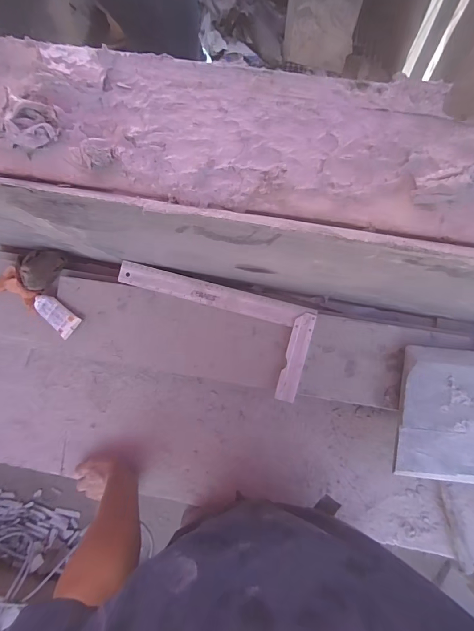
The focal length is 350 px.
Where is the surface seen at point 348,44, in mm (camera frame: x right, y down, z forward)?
(433, -1054, 1355)

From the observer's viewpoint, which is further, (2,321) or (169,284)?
(2,321)

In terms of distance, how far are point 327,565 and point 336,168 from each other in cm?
34.5

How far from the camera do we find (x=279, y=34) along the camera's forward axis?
1.44m

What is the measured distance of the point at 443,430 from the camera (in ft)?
1.85

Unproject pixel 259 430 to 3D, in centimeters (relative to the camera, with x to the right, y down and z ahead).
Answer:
(4.6, 23.0, 69.3)

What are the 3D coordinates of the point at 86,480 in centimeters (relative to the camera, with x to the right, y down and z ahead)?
(-29.4, 32.2, 68.2)

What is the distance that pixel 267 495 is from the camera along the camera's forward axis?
679mm

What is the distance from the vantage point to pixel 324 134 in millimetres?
309

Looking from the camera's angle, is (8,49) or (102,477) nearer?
(8,49)

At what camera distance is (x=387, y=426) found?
68.2 centimetres

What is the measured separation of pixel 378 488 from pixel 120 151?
0.71 metres

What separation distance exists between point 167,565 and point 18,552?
5.479 feet

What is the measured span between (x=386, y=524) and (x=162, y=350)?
0.55m

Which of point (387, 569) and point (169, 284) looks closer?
point (387, 569)

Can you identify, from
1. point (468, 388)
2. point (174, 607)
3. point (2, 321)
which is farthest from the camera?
point (2, 321)

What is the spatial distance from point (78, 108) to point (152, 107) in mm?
69

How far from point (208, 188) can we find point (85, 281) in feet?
1.37

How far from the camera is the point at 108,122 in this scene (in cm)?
32.3

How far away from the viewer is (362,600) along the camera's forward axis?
9.93 inches

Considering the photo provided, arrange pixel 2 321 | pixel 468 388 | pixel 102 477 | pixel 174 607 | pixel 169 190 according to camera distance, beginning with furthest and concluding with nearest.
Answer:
1. pixel 2 321
2. pixel 102 477
3. pixel 468 388
4. pixel 169 190
5. pixel 174 607

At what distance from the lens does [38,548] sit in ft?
4.80

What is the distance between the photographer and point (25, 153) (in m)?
0.32
